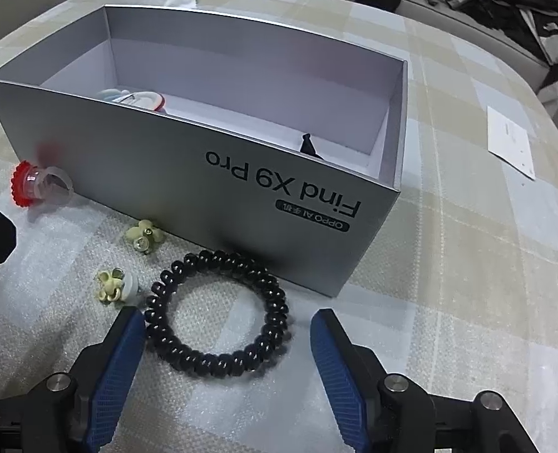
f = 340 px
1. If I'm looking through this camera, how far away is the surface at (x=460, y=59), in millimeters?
343 millimeters
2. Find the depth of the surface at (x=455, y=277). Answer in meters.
0.152 meters
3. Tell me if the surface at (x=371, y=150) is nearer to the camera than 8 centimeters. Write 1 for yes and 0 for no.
0
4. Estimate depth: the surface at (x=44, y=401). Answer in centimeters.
5.5 centimeters
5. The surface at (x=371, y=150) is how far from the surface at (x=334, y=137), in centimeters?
2.3 centimeters
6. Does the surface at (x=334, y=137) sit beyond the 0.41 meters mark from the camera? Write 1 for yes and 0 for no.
0
